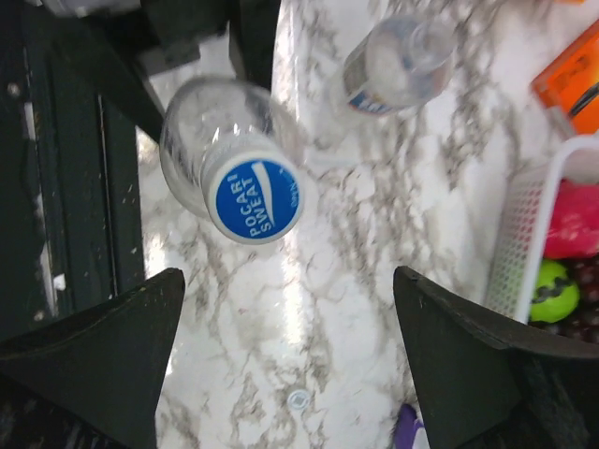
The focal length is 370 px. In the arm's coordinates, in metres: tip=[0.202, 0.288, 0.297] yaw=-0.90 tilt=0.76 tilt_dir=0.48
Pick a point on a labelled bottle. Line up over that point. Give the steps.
Labelled bottle: at (400, 67)
Going straight down, the gripper lands at: (254, 212)
Error right in the image: about 0.102 m
Error up in the image: about 0.118 m
Image right, in the arm's axes = (cos(yaw), sin(yaw)) = (cos(-0.90), sin(-0.90)) = (0.622, -0.783)
Image up, in the arm's axes = (-sin(yaw), cos(yaw)) = (0.783, 0.622)
Move = error right * image right + error up * image up = 0.102 * (0.622, -0.783) + 0.118 * (0.783, 0.622) = (0.156, -0.006) m
Goal = tip + move = (0.202, 0.288) + (0.156, -0.006) = (0.358, 0.282) m
Length of the move = sqrt(0.156^2 + (-0.006)^2) = 0.156 m
Lined up before moving (within 0.02 m)? 0.156 >= 0.02, so no
